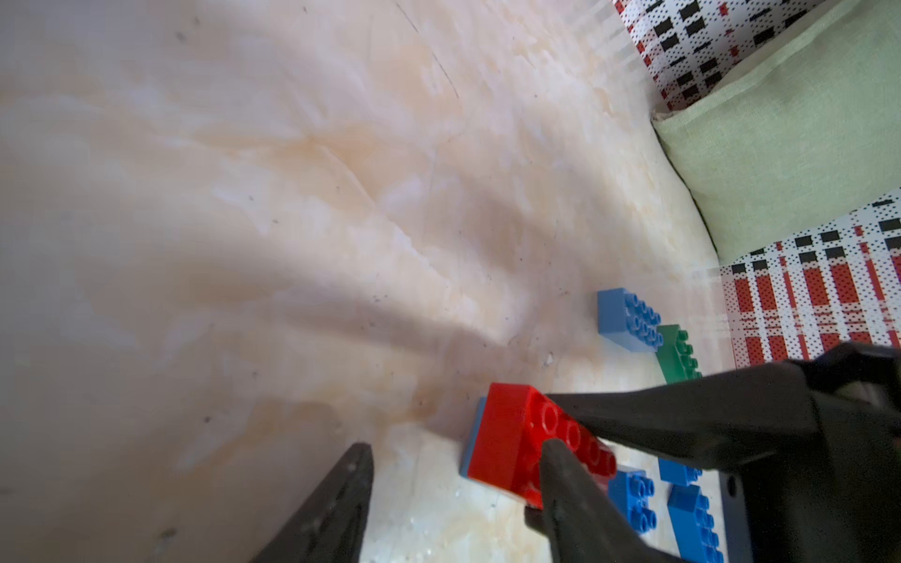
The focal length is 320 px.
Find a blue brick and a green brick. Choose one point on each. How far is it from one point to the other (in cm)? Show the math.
Blue brick: at (692, 522), depth ≈ 25.4 cm
Green brick: at (677, 362), depth ≈ 30.0 cm
Offset in the image plane ≈ 11.1 cm
Depth offset = 30.0 - 25.4 = 4.6 cm
Distance = √(offset in the image plane² + depth offset²) = √(11.1² + 4.6²) = 12.0 cm
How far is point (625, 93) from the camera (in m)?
0.39
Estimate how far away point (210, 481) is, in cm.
7.9
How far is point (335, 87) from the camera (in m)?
0.12
